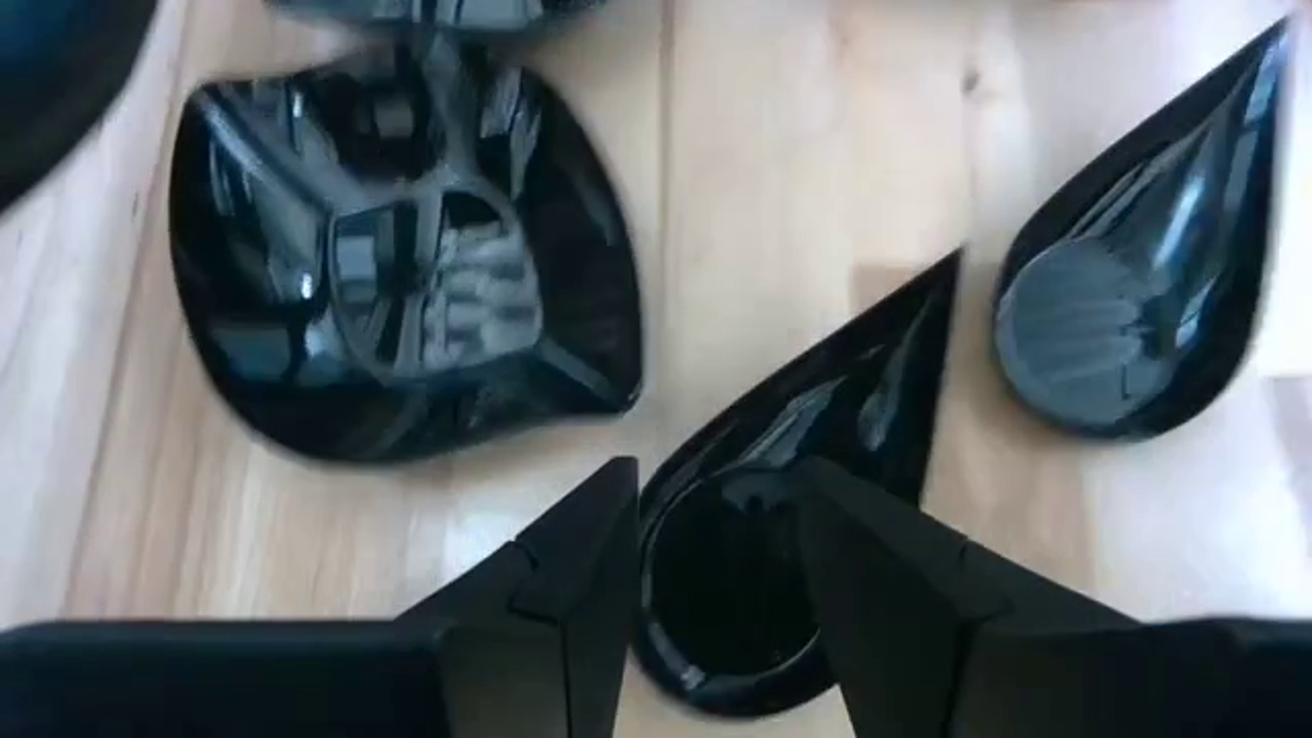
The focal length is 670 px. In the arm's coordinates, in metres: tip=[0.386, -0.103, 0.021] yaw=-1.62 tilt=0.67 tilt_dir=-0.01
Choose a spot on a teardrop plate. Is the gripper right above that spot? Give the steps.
Teardrop plate: pixel (734, 581)
Spot straight below the gripper: (716, 507)
Offset right in the image ≈ 0.004 m
Offset up in the image ≈ -0.014 m
Image right, in the arm's axes = (cos(yaw), sin(yaw)) = (cos(-1.62), sin(-1.62)) = (-0.049, -0.999)
Image up, in the arm's axes = (-sin(yaw), cos(yaw)) = (0.999, -0.049)
Move = offset right * image right + offset up * image up = 0.004 * (-0.049, -0.999) + (-0.014) * (0.999, -0.049) = (-0.014, -0.003) m
Target = tip + move = (0.386, -0.103) + (-0.014, -0.003) = (0.372, -0.106) m
Length of the move = sqrt((-0.014)^2 + (-0.003)^2) = 0.014 m
Lined up (within 0.02 m)? 0.014 < 0.02, so yes
